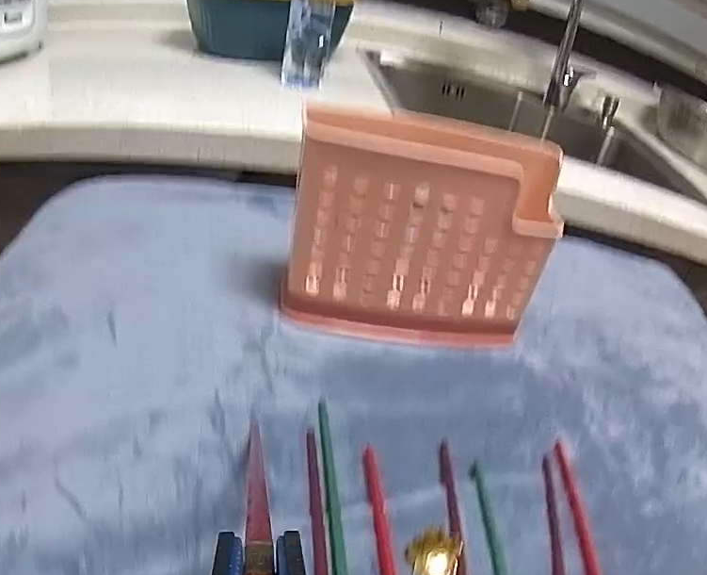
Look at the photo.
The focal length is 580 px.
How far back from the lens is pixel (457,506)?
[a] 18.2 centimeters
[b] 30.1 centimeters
[b] 30.1 centimeters

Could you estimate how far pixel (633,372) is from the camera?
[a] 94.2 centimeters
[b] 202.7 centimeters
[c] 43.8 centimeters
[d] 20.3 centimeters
[c] 43.8 centimeters

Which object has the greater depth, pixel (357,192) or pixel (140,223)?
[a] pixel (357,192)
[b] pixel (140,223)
[b] pixel (140,223)

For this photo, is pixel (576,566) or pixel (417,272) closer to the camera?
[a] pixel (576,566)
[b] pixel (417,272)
[a] pixel (576,566)

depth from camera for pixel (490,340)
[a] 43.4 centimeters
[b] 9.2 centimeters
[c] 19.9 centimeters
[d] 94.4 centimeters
[a] 43.4 centimeters

